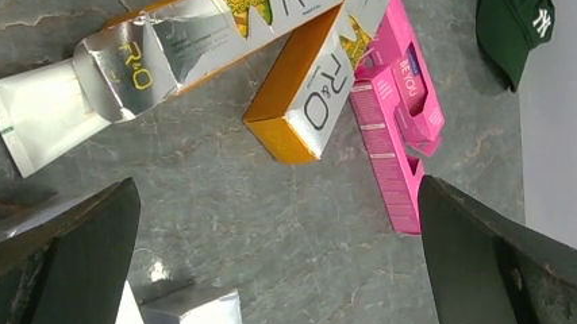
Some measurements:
Question: Where should a robot be, left or right of the toothpaste box at pixel x=154, y=53, to pull it away from the side edge of the picture it's nearest?
Answer: right

Question: The toothpaste box at pixel x=154, y=53 never gets reached by a sideways scan starting at the image centre if the scan goes which way, right or left?
Answer: right

